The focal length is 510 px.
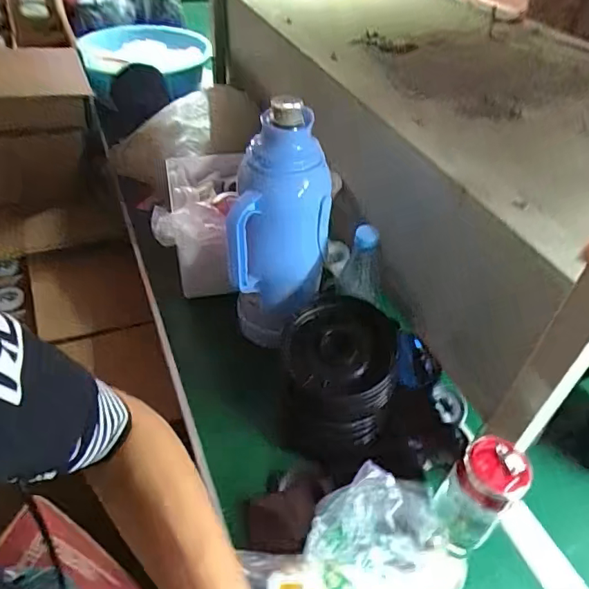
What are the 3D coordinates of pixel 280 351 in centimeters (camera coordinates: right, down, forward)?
(-2.2, 8.8, 78.4)

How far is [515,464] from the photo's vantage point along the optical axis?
19.93 inches

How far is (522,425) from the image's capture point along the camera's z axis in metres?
0.553

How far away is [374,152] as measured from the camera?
807 mm

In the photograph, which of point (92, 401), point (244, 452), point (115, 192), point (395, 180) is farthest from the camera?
point (115, 192)

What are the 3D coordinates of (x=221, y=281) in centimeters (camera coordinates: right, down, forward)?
(-12.0, -2.2, 83.5)

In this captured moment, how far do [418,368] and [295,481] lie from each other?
0.827ft

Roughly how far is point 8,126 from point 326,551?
1043mm

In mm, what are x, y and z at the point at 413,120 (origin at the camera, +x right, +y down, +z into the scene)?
(169, -247, 723)

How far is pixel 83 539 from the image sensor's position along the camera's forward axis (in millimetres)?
646

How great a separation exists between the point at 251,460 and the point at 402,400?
22.8 cm

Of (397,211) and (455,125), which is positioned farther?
(397,211)

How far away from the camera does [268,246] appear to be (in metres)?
0.673

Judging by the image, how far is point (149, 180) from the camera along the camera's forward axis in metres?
1.042

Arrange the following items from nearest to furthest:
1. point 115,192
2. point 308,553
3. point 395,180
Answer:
point 308,553 < point 395,180 < point 115,192

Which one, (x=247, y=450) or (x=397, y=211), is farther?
(x=397, y=211)

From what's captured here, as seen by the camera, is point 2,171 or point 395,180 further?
point 2,171

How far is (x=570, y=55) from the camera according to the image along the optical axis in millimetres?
1050

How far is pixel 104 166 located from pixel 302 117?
670mm

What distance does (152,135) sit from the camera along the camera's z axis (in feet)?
3.750

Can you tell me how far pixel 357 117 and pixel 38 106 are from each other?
673 millimetres

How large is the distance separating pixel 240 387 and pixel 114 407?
44.4 cm

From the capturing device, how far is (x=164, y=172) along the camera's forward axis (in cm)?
94.4
